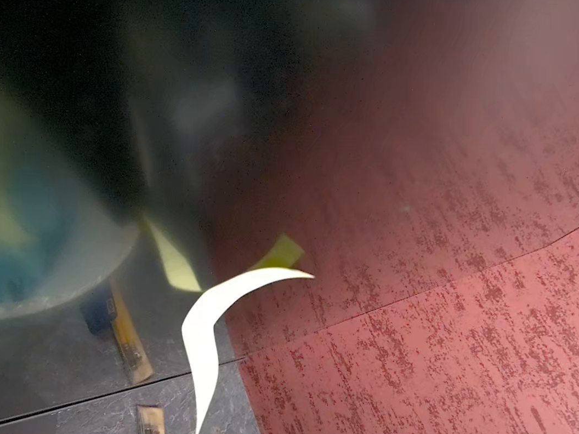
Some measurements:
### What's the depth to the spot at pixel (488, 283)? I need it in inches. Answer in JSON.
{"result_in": 28.2}

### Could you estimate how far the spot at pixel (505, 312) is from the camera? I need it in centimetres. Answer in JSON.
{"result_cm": 70.1}

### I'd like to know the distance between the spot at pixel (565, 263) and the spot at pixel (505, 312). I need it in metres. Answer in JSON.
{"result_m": 0.104}

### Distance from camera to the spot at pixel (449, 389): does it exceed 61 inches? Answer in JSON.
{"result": false}

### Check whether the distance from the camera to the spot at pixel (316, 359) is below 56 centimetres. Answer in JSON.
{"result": false}

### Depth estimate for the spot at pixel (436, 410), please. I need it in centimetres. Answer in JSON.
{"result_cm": 71.0}

